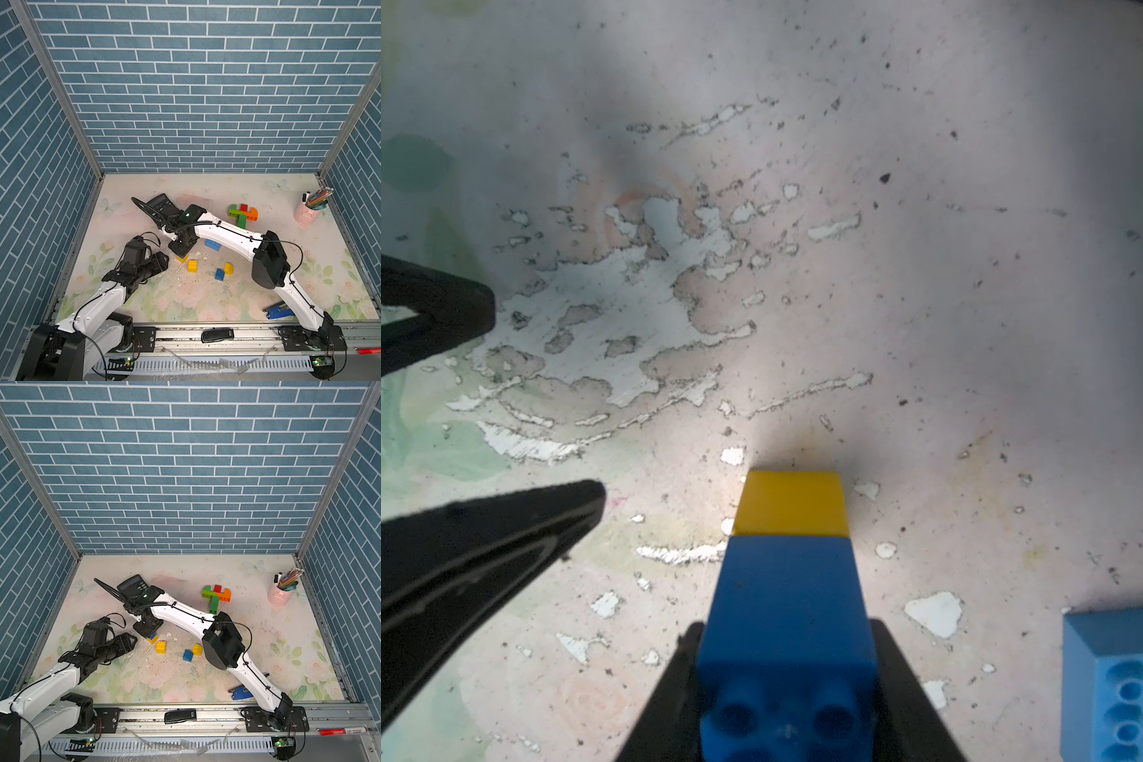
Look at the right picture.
the dark blue brick at pixel (786, 608) range from camera: 8.5 cm
shallower of the surface at (874, 733) and the yellow brick at pixel (791, 503): the surface at (874, 733)
measured depth of the surface at (823, 313): 13.8 cm
the surface at (858, 305) depth value: 13.7 cm
depth at the surface at (732, 89): 12.8 cm
the surface at (934, 171) distance to camera: 12.8 cm
straight-line distance the yellow brick at pixel (791, 503) to the dark blue brick at pixel (786, 608): 4.3 cm
the surface at (608, 624) distance from lens: 16.8 cm
